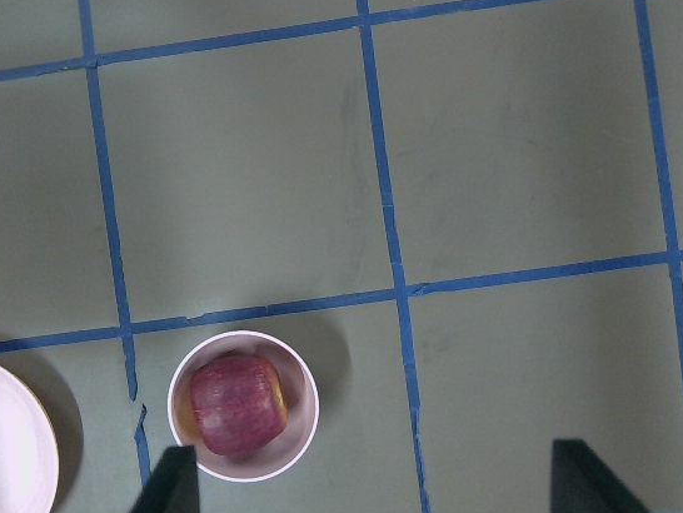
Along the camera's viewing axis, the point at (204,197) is 50.1 cm out.
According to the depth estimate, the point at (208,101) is 49.7 cm from the camera.
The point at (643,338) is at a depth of 50.5 cm.
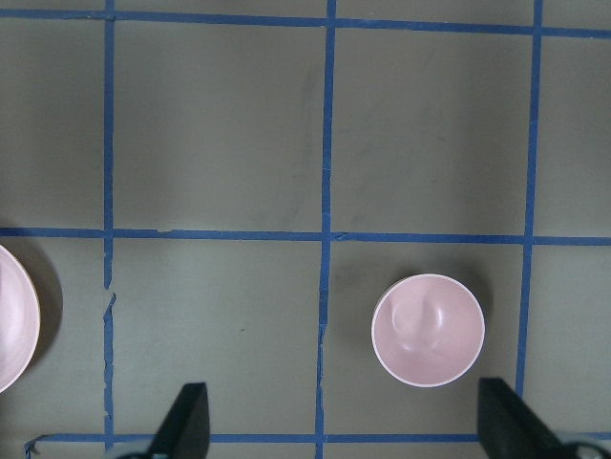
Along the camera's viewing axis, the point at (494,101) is 49.8 cm out.
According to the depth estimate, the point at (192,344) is 50.5 cm from the camera.
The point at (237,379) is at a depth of 50.9 cm.
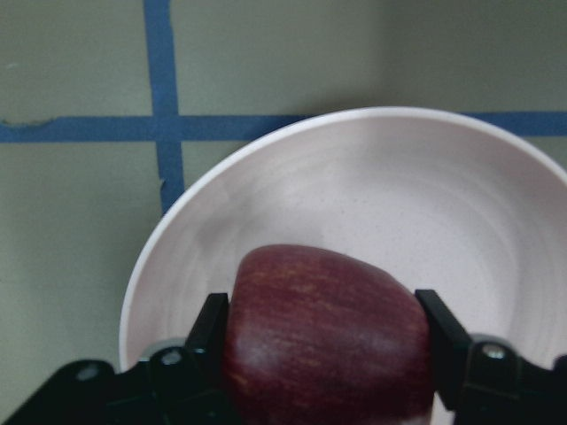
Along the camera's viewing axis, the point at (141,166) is 16.7 cm out.
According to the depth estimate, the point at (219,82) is 15.8 cm from the camera.
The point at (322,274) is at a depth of 12.4 cm.
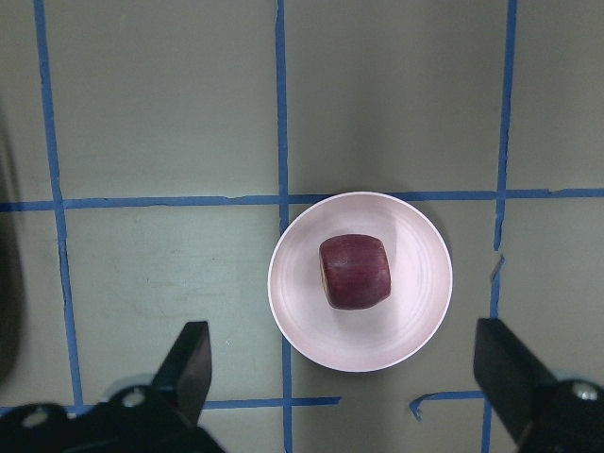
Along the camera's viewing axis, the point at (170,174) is 46.9 cm out.
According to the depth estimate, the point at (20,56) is 44.3 cm from the camera.
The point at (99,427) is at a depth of 9.6 cm.
